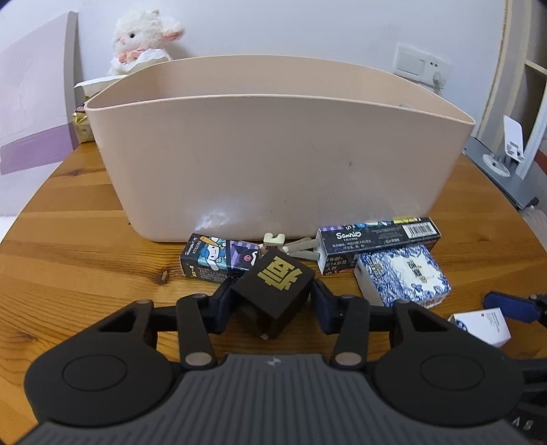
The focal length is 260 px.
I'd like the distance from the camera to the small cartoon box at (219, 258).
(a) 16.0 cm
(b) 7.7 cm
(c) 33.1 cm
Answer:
a
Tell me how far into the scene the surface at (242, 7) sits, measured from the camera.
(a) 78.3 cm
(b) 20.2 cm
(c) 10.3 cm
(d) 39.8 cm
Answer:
d
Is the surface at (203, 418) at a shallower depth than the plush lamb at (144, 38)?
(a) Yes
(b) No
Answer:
a
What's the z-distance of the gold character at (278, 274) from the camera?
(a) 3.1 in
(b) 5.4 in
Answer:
b
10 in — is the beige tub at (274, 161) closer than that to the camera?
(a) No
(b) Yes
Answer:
b
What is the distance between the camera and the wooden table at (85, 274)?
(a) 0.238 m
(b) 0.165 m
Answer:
b
